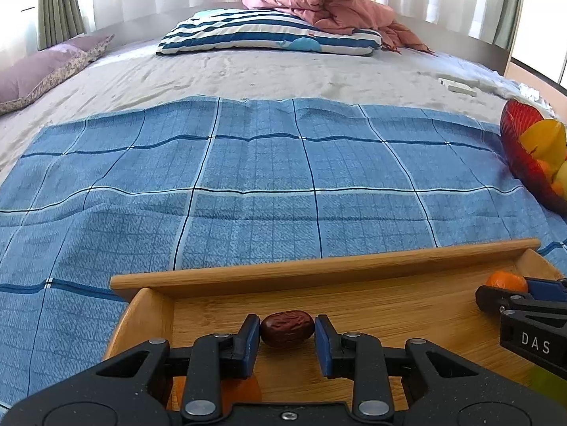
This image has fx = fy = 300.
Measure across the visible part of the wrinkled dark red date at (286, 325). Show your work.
True span ≈ 2.0 cm
Edges: (284, 311), (290, 347)
Span in the image = sqrt((290 - 284)^2 + (347 - 311)^2) = 36 px
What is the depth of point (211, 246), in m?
0.22
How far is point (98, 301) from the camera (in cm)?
18.4
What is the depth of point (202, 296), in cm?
18.7
